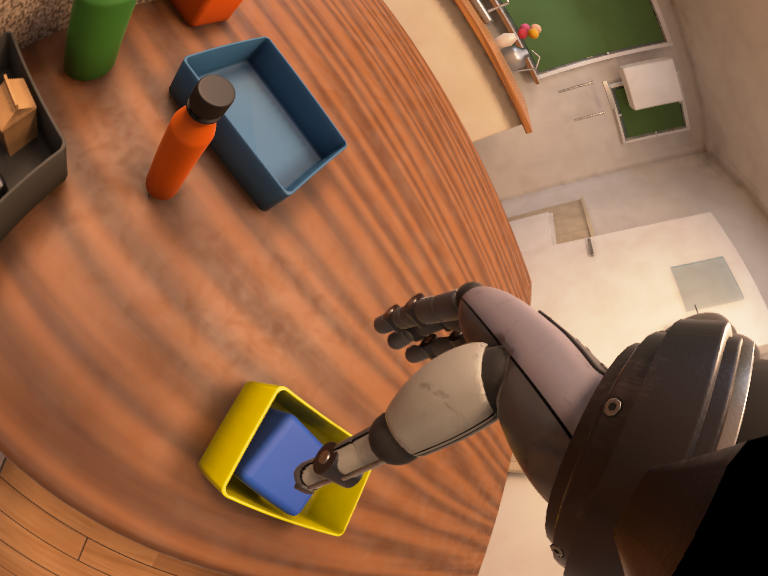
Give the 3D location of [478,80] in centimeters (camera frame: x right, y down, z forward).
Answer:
(55.3, -121.4, 146.3)

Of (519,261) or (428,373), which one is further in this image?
(519,261)

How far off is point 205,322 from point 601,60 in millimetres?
3662

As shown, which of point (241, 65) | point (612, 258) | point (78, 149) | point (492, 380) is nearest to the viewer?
point (492, 380)

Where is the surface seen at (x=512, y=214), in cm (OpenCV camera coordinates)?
(150.7, -86.2, 333.4)

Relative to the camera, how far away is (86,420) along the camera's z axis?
13.6 cm

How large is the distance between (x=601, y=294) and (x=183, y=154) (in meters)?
2.283

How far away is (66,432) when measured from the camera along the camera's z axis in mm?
119

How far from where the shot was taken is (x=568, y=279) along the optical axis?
203.2cm

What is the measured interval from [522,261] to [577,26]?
280.5cm

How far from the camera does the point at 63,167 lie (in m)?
0.124

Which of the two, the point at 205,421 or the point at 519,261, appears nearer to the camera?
the point at 205,421

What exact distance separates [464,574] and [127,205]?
3.019 ft

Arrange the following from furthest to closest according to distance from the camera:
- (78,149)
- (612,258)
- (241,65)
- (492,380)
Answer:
1. (612,258)
2. (241,65)
3. (78,149)
4. (492,380)

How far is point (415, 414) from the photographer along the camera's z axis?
0.260 feet

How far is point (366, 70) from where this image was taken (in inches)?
19.90

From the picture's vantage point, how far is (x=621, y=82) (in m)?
1.977

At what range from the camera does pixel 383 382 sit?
15.84 inches

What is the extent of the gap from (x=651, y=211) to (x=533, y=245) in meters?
1.283

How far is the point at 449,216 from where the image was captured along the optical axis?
660 millimetres

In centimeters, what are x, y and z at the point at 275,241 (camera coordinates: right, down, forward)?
(-11.3, -4.9, 30.7)

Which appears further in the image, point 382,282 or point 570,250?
point 570,250

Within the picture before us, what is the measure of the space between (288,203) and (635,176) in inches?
148.87
